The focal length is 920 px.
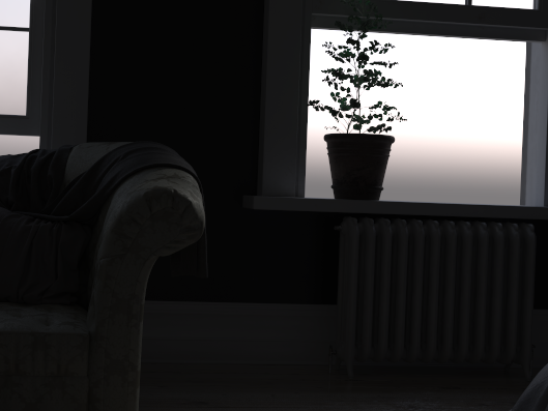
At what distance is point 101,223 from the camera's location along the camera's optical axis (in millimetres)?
3689

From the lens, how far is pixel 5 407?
3121mm

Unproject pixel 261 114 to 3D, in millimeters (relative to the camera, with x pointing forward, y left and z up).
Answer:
(4955, 68, 491)

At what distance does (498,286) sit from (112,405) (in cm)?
245

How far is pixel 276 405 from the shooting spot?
4.07m

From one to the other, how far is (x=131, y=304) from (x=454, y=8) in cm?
280

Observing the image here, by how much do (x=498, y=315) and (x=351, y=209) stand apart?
0.95 meters

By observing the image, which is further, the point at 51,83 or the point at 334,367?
the point at 334,367

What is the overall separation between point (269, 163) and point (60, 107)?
113 cm

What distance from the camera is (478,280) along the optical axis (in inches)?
193

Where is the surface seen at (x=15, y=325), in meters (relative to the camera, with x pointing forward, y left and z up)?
(3.18, 0.91, -0.42)

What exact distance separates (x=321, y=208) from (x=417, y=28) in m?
1.18

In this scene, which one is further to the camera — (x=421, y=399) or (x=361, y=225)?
(x=361, y=225)

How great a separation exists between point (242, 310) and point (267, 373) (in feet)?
1.30

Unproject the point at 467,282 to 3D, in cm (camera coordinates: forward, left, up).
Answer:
(487, -100, -40)

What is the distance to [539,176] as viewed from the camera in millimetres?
5310

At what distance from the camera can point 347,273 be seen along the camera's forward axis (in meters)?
4.83

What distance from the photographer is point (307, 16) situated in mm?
4933

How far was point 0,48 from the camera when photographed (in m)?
4.66

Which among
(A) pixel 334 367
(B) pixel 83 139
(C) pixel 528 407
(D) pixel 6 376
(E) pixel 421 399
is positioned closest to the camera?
(C) pixel 528 407

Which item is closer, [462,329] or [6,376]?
[6,376]

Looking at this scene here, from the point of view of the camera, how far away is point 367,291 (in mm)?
4762

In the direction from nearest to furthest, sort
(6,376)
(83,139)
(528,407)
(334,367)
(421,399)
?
(528,407) < (6,376) < (421,399) < (83,139) < (334,367)
